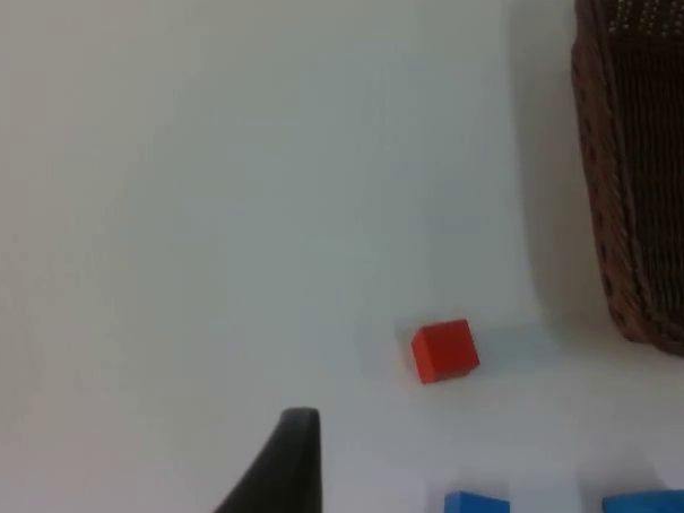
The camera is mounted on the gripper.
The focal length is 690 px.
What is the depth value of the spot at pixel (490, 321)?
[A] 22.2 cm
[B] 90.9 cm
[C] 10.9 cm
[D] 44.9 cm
D
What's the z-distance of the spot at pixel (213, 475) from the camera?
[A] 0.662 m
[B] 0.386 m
B
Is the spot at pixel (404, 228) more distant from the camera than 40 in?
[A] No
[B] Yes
A
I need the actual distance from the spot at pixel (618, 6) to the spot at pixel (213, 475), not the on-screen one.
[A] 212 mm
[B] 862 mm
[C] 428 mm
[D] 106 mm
C
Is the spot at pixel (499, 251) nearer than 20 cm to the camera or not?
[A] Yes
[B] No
B
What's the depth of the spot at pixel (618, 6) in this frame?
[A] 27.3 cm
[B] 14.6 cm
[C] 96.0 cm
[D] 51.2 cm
D
